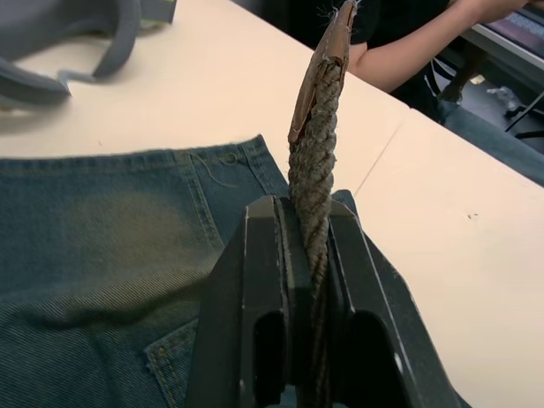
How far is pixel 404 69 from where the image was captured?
667mm

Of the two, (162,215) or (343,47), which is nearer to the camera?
(343,47)

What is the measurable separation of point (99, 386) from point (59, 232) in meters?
0.121

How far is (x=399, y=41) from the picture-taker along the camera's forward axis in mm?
669

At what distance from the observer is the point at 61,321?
0.645 ft

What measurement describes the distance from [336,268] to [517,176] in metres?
0.530

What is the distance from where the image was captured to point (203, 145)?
0.379 m

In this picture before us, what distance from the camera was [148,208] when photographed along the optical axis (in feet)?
0.965

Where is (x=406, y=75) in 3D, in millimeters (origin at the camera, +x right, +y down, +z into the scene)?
(266, -253, 678)

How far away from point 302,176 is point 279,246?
0.017 metres

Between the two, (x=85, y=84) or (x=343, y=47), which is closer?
(x=343, y=47)

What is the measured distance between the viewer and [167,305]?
0.737 feet

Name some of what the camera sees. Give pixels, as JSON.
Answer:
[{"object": "grey strap", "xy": [125, 39]}]

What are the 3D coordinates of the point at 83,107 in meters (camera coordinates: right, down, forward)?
(-0.206, -0.106, 0.377)

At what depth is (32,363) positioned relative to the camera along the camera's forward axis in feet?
0.614

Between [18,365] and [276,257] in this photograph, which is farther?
[18,365]

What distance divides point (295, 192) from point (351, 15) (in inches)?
1.77

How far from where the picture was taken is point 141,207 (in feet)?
0.961
